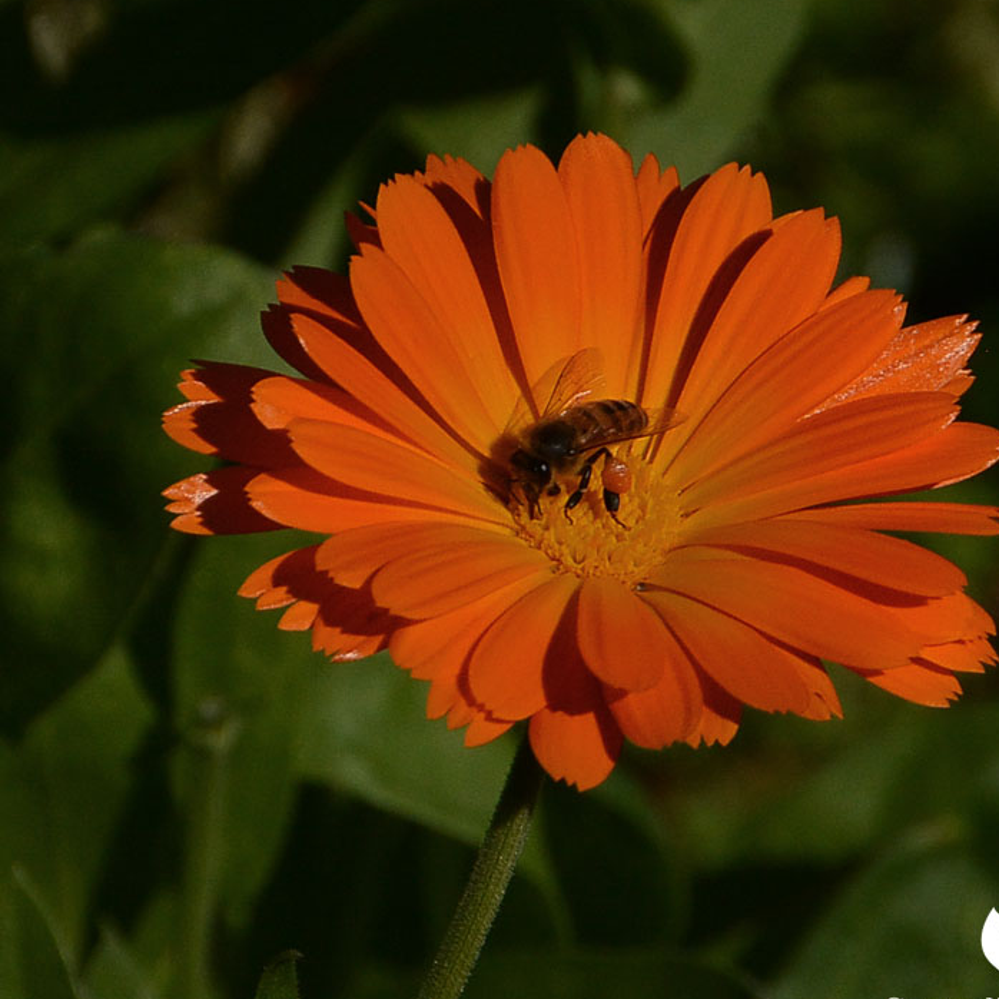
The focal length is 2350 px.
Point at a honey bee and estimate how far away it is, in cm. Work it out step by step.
Location: (581, 437)
Endpoints: (525, 495), (619, 398)
Size in pixels = sqrt((619 - 525)^2 + (495 - 398)^2) = 135 px
True size: about 1.1 cm
Distance = focal length * true size / size in pixels = 2350 * 1.1 / 135 = 19.1 cm
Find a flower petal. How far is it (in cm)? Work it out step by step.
Location: (843, 551)
Endpoints: (697, 534), (963, 577)
Size in pixels = sqrt((963 - 697)^2 + (577 - 534)^2) = 269 px
True size: about 1.9 cm
Distance = focal length * true size / size in pixels = 2350 * 1.9 / 269 = 16.6 cm
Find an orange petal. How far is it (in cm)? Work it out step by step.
Location: (850, 460)
Endpoints: (681, 500), (996, 431)
Size in pixels = sqrt((996 - 681)^2 + (500 - 431)^2) = 322 px
True size: about 2.3 cm
Distance = focal length * true size / size in pixels = 2350 * 2.3 / 322 = 16.8 cm
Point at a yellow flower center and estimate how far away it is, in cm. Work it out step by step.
Location: (601, 528)
Endpoints: (517, 527), (680, 521)
Size in pixels = sqrt((680 - 517)^2 + (527 - 521)^2) = 163 px
True size: about 1.3 cm
Distance = focal length * true size / size in pixels = 2350 * 1.3 / 163 = 18.7 cm
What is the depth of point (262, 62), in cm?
24.1
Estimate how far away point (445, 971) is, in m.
0.157
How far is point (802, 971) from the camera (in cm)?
23.3
